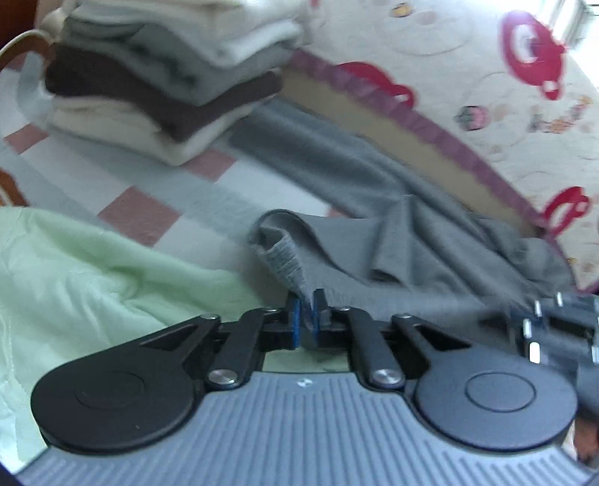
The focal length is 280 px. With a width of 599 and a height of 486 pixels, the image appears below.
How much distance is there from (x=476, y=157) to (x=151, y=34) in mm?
667

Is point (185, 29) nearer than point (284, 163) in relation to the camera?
Yes

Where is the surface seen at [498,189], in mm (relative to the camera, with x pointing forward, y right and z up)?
(579, 495, 122)

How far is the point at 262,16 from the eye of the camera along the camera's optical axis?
0.21 m

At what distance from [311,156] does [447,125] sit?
0.36 metres

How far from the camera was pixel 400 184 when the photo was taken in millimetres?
457

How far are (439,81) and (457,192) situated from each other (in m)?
0.28

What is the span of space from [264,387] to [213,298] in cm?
14.6

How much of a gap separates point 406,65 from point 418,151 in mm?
203

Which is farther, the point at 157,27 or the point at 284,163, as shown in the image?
the point at 284,163

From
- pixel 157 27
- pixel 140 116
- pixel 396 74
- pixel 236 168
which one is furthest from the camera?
pixel 396 74

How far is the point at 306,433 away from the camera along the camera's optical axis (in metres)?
0.04

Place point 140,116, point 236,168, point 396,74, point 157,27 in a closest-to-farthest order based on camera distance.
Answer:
point 157,27
point 140,116
point 236,168
point 396,74

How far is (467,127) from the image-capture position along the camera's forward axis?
51.9 cm

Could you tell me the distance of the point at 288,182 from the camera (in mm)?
373

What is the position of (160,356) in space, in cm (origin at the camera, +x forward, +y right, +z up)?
(6.5, -3.9, -3.3)

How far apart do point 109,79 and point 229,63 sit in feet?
0.49

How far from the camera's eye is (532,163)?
509 millimetres

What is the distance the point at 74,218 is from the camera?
195mm

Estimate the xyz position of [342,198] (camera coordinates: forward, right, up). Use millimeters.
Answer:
(389, 56, 54)

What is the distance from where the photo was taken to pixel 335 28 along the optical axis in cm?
45.9

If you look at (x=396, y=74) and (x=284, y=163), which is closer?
(x=284, y=163)

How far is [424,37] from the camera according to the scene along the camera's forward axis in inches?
16.88
